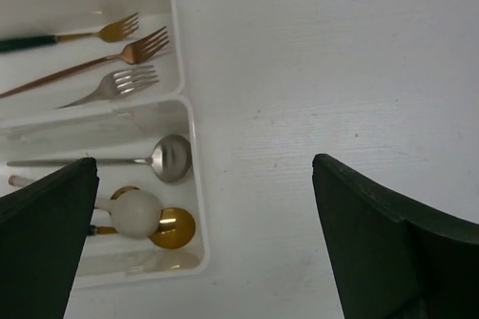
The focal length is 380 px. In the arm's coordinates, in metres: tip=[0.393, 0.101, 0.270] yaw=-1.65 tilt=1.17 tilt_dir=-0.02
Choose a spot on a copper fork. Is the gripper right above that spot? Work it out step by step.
Copper fork: at (142, 50)
Going straight down, the gripper lands at: (246, 202)
Gap right in the picture ≈ -0.110 m
Gap up in the picture ≈ 0.168 m
Picture right, in the arm's axes = (cos(yaw), sin(yaw)) = (cos(-1.65), sin(-1.65)) = (-0.079, -0.997)
Picture up, in the arm's axes = (-sin(yaw), cos(yaw)) = (0.997, -0.079)
Move = gap right × picture right + gap up × picture up = -0.110 × (-0.079, -0.997) + 0.168 × (0.997, -0.079) = (0.176, 0.096) m
New position = tip + move = (0.393, 0.101) + (0.176, 0.096) = (0.569, 0.197) m
Length of the move = √(0.176² + 0.096²) = 0.200 m
Lined up (within 0.02 m)? 0.200 ≥ 0.02, so no
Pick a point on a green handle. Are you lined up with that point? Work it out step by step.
Green handle: at (10, 45)
Going straight down, the gripper lands at: (246, 202)
Gap right in the picture ≈ -0.270 m
Gap up in the picture ≈ 0.184 m
Picture right, in the arm's axes = (cos(yaw), sin(yaw)) = (cos(-1.65), sin(-1.65)) = (-0.079, -0.997)
Picture up, in the arm's axes = (-sin(yaw), cos(yaw)) = (0.997, -0.079)
Move = gap right × picture right + gap up × picture up = -0.270 × (-0.079, -0.997) + 0.184 × (0.997, -0.079) = (0.205, 0.255) m
New position = tip + move = (0.393, 0.101) + (0.205, 0.255) = (0.598, 0.356) m
Length of the move = √(0.205² + 0.255²) = 0.327 m
Lined up (within 0.02 m)? 0.327 ≥ 0.02, so no
